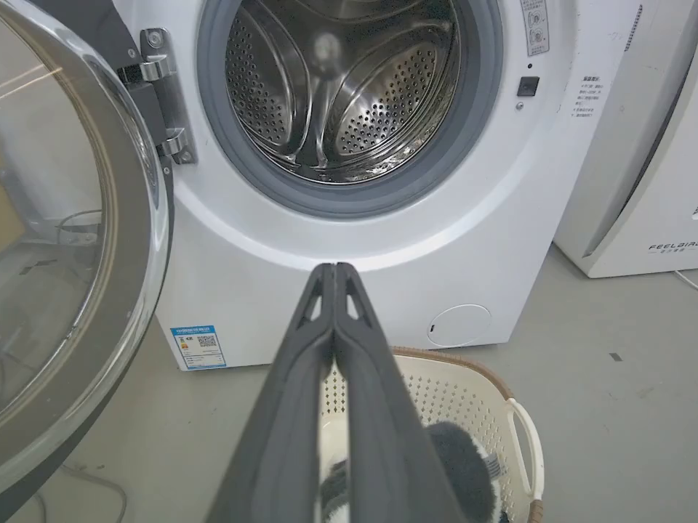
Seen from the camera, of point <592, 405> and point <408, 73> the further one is point <408, 73>.
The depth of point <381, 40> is 663 mm.
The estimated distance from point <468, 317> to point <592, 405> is 262 mm.
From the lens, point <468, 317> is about 620 mm away.
